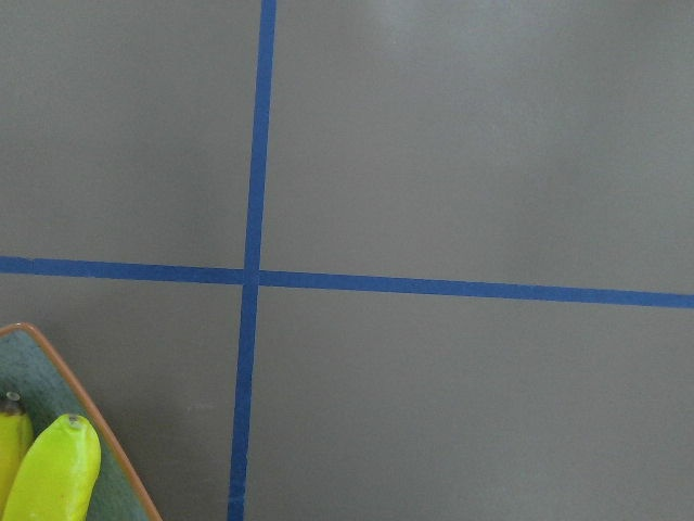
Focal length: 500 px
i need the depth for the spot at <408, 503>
0.325 m.
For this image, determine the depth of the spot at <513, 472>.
0.336 m.
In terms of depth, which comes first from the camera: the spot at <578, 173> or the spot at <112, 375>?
The spot at <112, 375>.
